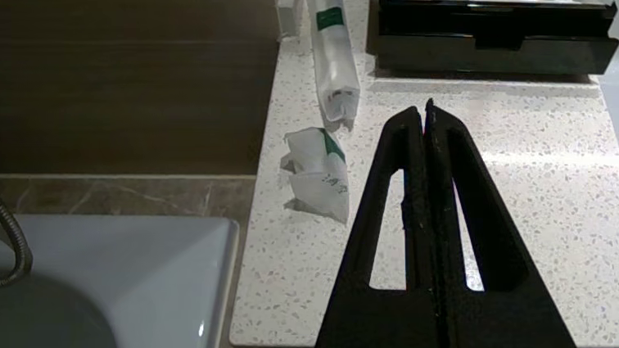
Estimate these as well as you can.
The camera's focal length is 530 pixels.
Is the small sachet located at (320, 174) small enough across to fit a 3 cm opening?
no

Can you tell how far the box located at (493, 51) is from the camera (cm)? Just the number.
47.7

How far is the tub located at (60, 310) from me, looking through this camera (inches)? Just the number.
27.9

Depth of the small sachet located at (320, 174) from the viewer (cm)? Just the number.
40.2

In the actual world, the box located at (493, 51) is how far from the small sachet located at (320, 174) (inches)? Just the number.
7.7

